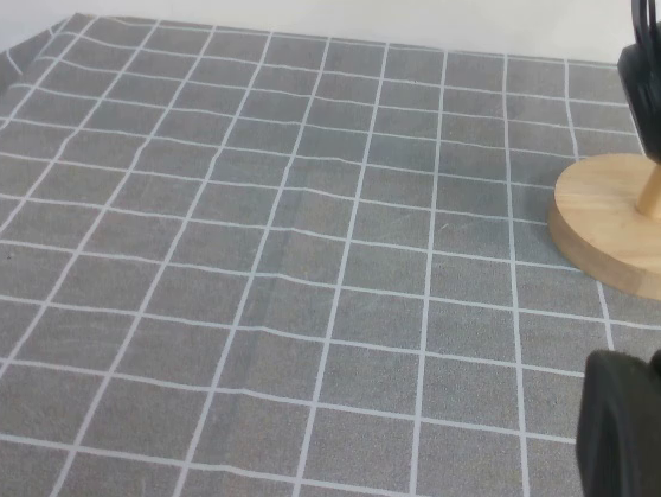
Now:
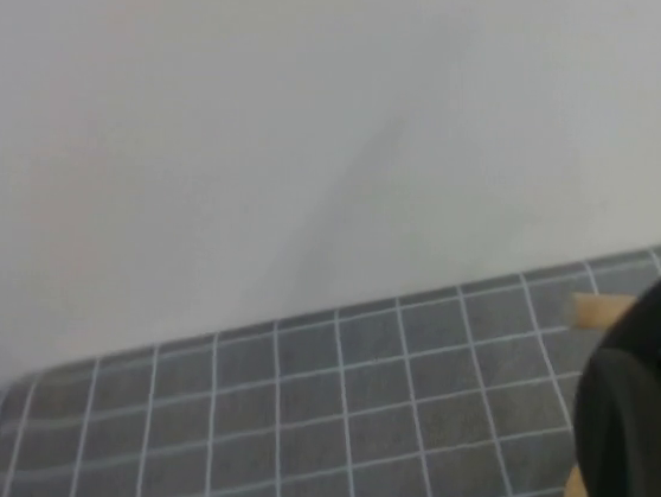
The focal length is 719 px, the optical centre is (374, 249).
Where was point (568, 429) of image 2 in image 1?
[574, 158]
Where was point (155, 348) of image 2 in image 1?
[214, 26]
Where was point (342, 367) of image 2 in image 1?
[382, 78]
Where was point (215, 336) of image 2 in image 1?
[271, 32]
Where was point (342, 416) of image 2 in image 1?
[373, 105]
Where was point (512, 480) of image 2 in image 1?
[513, 174]
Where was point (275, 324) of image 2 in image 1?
[329, 37]
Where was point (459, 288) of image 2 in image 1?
[505, 55]
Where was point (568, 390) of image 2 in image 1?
[581, 136]
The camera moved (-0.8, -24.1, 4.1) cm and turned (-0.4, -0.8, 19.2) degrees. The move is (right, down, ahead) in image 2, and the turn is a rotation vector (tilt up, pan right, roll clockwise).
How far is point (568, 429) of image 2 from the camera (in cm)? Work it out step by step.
In image 1: (574, 158)
Lens distortion: small
Without the rotation = (574, 158) rotated by (0.4, 0.8, -19.2) degrees = (543, 90)
Parallax in y = 90 − 429 = -339 px
Pixels from centre = 90 − 249 = -159 px
Depth = (focal length × move down − pixels from centre × move ahead) / parallax = (719 × (-24.1) − (-159) × 4.1) / (-339) = (-17327.9 − (-651.9)) / (-339) = -16676 / (-339) = 49.2 cm
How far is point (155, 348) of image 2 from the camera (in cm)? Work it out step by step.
In image 1: (214, 26)
Lens distortion: small
Without the rotation = (214, 26) rotated by (0.4, 0.8, -19.2) degrees = (159, 85)
Parallax in y = 85 − 348 = -263 px
Pixels from centre = 85 − 249 = -164 px
Depth = (focal length × move down − pixels from centre × move ahead) / parallax = (719 × (-24.1) − (-164) × 4.1) / (-263) = (-17327.9 − (-672.4)) / (-263) = -16655.5 / (-263) = 63.3 cm
